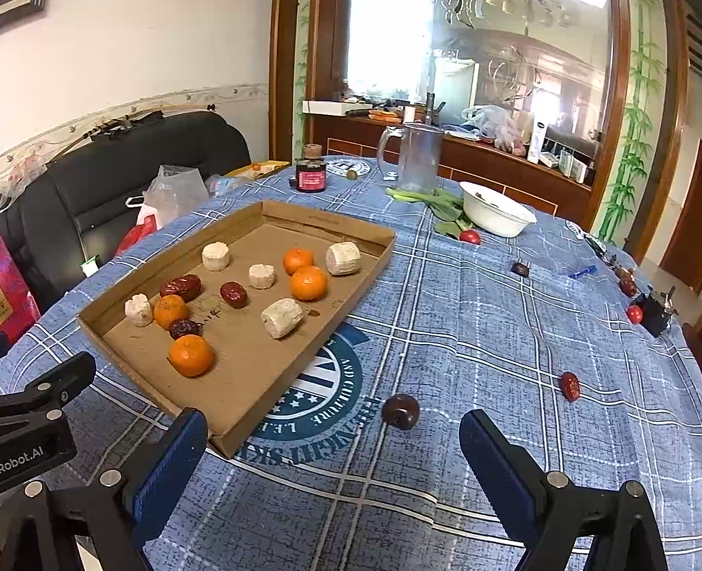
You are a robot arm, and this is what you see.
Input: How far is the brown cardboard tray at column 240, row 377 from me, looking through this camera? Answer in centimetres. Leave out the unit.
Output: 22.7
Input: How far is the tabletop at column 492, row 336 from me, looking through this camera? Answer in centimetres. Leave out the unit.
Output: 30.1
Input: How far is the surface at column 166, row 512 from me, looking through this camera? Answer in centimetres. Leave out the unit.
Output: 5.8
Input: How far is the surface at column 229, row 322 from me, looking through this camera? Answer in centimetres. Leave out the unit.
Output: 27.3
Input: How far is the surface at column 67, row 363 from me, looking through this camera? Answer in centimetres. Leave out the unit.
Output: 10.5
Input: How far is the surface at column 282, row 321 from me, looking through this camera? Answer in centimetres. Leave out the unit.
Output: 25.4
